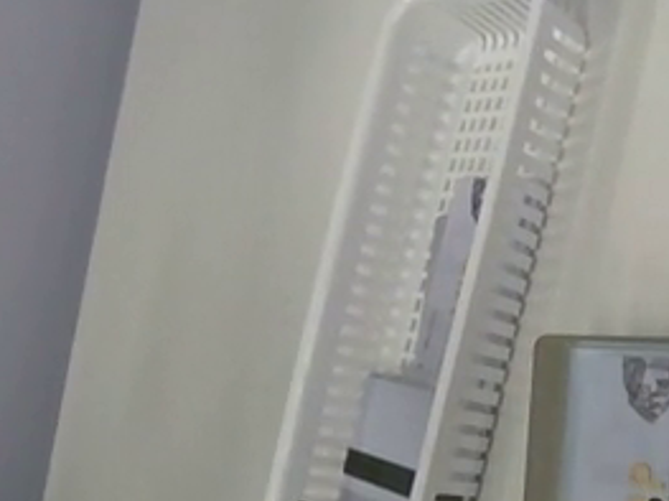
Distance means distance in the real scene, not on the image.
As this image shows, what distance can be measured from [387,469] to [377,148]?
0.486ft

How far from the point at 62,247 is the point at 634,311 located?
0.618 metres

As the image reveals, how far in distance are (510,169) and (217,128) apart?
0.339m

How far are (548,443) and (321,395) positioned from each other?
160mm

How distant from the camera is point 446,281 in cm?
45.0

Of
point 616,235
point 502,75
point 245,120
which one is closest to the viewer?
point 616,235

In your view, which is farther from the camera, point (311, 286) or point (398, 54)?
point (311, 286)

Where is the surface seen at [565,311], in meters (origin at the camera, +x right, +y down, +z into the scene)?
(0.093, 0.024, 0.393)

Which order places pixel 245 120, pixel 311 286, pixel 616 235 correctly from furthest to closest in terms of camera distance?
pixel 245 120
pixel 311 286
pixel 616 235

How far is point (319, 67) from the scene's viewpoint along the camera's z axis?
1.986 ft

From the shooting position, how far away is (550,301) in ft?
1.317

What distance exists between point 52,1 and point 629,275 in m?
0.658

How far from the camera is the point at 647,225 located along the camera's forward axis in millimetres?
370

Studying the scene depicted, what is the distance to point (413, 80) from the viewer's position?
0.484 metres

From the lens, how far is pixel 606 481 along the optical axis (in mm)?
312

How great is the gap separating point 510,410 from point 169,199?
38.4 centimetres

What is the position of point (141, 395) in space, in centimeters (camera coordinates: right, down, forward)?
(-12.8, 9.9, 69.1)

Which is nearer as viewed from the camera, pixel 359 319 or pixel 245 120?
pixel 359 319

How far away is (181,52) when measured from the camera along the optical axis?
77.1 centimetres

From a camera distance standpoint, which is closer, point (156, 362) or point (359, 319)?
point (359, 319)

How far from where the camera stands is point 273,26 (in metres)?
0.666

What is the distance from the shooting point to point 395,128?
48.1cm

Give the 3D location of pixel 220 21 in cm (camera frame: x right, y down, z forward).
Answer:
(-7.4, -15.4, 73.1)
